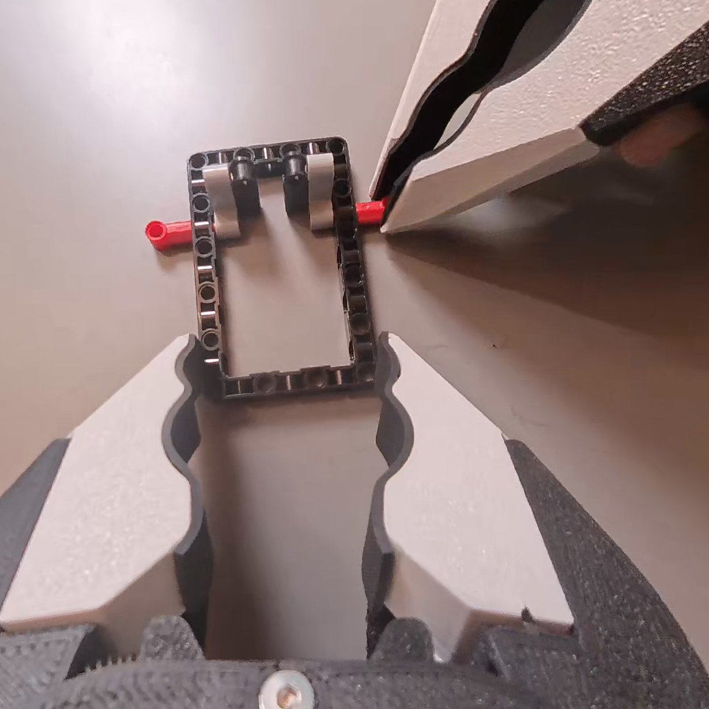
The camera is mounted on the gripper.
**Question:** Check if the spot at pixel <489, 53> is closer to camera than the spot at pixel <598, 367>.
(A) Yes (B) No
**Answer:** (A)

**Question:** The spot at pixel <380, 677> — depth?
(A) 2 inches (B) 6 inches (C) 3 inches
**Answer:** (A)

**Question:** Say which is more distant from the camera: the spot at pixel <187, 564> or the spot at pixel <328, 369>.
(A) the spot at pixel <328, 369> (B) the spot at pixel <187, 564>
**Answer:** (A)

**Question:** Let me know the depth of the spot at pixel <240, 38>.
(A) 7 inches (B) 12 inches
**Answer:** (A)

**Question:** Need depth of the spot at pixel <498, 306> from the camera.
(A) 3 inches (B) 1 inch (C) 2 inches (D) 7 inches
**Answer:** (D)

